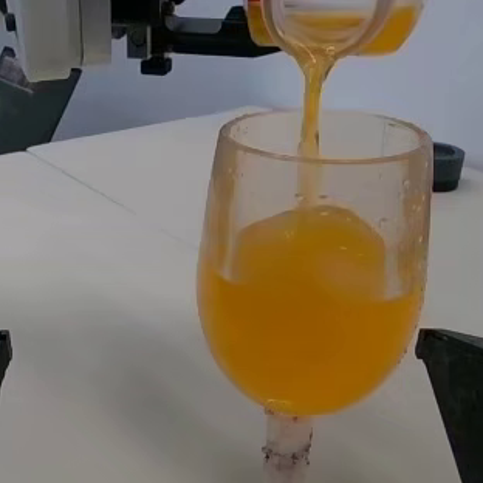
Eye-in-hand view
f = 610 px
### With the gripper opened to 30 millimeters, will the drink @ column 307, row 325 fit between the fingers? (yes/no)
No

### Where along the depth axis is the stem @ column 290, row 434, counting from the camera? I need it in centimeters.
The stem @ column 290, row 434 sits about 21.8 centimeters away.

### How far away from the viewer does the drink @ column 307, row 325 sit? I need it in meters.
0.175 meters.

